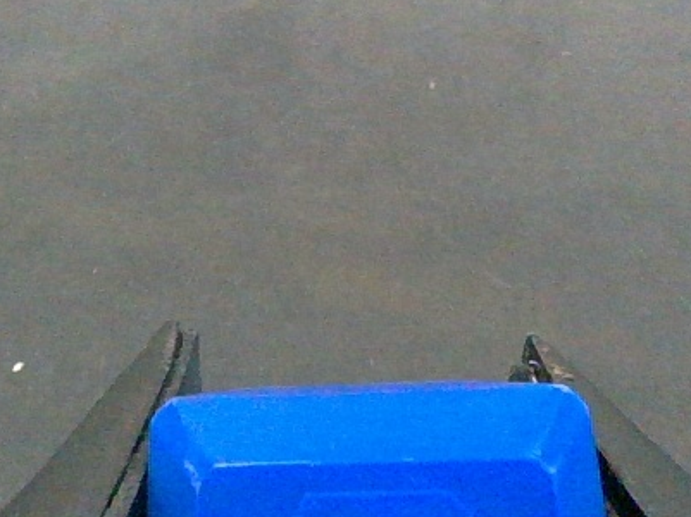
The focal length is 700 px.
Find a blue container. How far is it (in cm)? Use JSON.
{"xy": [436, 476], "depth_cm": 6.0}
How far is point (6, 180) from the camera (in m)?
0.414
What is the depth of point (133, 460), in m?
0.070
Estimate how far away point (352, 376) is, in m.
0.321
